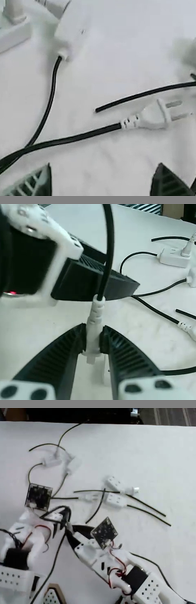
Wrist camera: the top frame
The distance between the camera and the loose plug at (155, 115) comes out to 252 mm.
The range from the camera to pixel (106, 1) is 334 mm.
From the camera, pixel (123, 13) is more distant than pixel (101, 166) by 86 mm.
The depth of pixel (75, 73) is 286 mm.
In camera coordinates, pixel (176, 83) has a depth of 281 mm.
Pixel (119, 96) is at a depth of 274 mm.
